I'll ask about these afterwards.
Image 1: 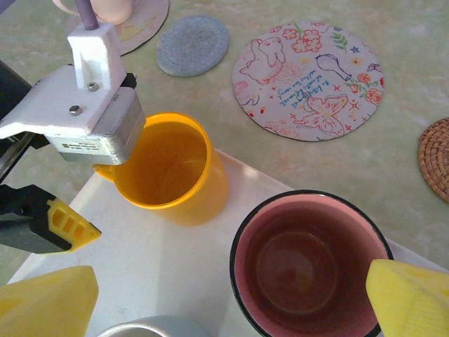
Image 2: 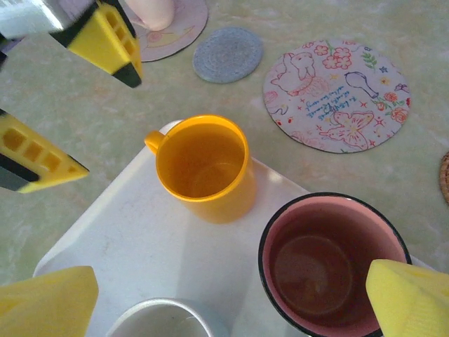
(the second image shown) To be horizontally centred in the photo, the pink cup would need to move left.
